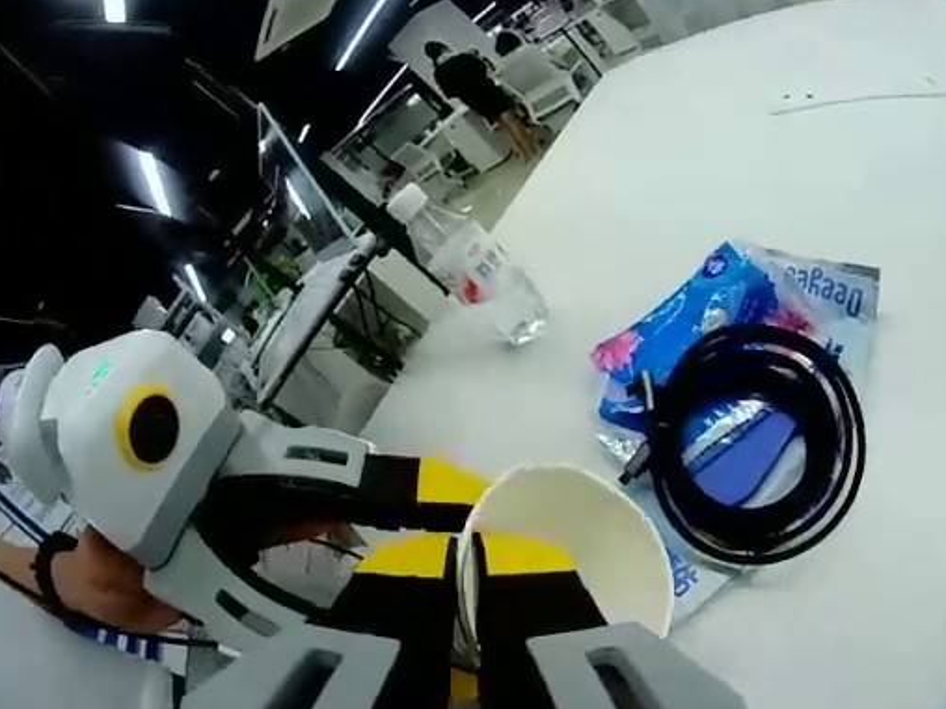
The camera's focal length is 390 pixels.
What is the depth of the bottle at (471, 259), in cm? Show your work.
Physical size ≈ 5.5 cm
Endpoints: (447, 284), (493, 238)
Apparent size = √((493 − 447)² + (284 − 238)²) = 65 px
Distance = focal length × physical size ÷ apparent size = 390 × 5.5 ÷ 65 = 33.0 cm
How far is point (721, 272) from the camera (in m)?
0.20
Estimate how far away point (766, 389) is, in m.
0.15
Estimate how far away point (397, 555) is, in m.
0.09
